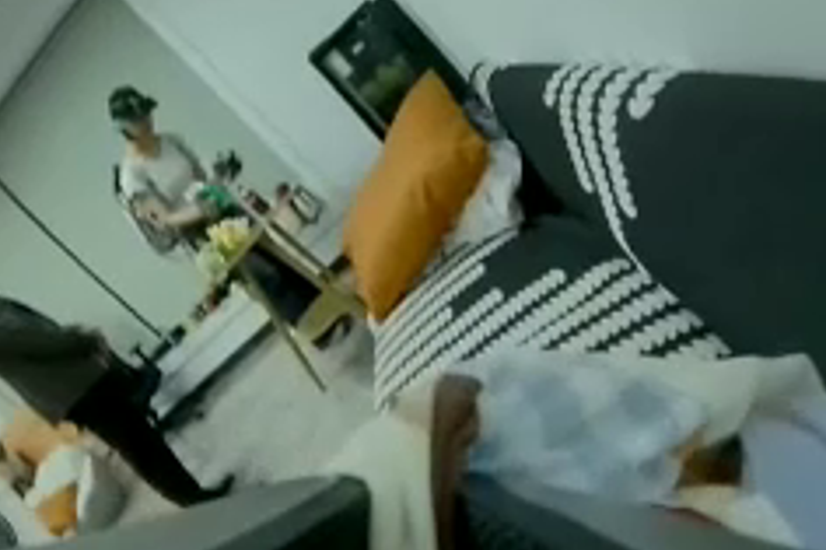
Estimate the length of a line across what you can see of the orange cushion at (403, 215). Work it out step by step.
True size ≈ 45.1 cm
Endpoints: (363, 296), (457, 108)
Size in pixels = √((457 − 363)² + (296 − 108)²) = 210 px
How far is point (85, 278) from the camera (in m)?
3.010
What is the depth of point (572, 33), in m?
0.601
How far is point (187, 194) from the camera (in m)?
2.096
